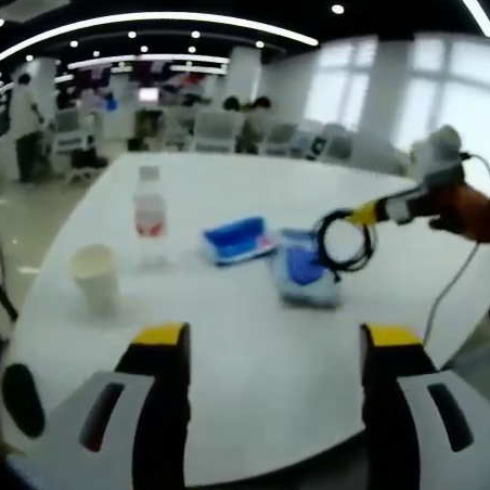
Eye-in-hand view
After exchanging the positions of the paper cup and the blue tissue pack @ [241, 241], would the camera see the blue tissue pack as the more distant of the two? no
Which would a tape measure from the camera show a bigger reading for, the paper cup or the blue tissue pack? the blue tissue pack
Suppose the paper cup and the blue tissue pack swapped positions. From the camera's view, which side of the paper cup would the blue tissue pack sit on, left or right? left
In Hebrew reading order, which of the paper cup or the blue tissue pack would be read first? the blue tissue pack
